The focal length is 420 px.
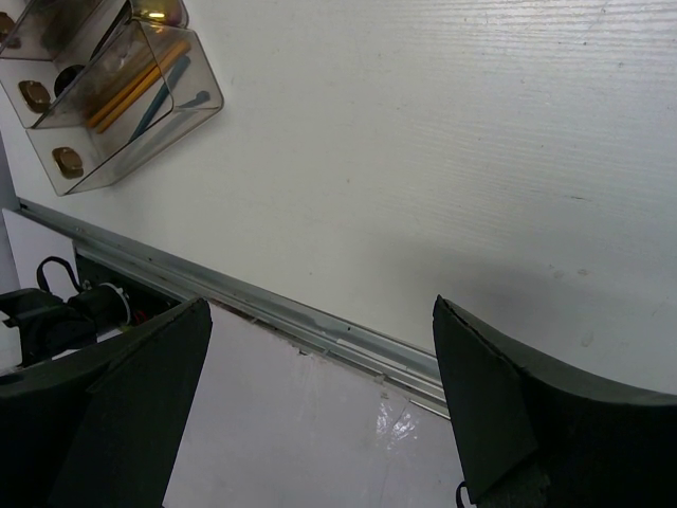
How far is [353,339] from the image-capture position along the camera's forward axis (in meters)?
0.413

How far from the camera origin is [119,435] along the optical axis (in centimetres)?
8.8

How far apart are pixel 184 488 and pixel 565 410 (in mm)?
782

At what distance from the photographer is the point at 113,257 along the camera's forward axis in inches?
22.60

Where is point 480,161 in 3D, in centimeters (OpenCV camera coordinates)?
(10.1, -7.0, 29.4)

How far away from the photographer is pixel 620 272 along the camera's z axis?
0.274 meters

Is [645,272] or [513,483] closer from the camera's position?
[513,483]

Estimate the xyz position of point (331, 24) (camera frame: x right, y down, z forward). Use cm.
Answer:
(-0.6, -18.0, 31.5)

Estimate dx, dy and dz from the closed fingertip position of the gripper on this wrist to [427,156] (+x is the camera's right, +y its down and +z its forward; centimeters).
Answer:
(7.3, -9.5, 16.2)

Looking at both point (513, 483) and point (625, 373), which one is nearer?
point (513, 483)

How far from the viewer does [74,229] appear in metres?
0.602

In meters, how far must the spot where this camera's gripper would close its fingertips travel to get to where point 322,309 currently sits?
0.266

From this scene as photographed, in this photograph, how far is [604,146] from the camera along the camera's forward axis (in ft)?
0.838

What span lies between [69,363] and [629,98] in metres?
0.300

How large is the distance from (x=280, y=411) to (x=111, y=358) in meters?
0.431

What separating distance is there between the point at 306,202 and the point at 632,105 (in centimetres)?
24.8

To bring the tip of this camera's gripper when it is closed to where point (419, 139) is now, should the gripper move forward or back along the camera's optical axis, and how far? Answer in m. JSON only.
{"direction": "forward", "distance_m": 0.161}

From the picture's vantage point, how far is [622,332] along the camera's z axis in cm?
28.4

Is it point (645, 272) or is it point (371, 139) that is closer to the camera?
point (645, 272)

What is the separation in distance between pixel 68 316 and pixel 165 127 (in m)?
0.262

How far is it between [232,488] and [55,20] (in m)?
0.634

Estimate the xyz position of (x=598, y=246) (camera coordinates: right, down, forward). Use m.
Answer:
(0.174, -0.010, 0.275)

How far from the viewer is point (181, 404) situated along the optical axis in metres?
0.122

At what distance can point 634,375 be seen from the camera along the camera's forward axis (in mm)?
289

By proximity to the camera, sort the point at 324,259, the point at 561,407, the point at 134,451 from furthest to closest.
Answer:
1. the point at 324,259
2. the point at 134,451
3. the point at 561,407

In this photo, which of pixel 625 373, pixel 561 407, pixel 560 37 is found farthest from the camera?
pixel 625 373

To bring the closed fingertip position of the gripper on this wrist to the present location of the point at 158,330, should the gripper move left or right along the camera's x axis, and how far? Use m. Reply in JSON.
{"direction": "left", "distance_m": 0.041}
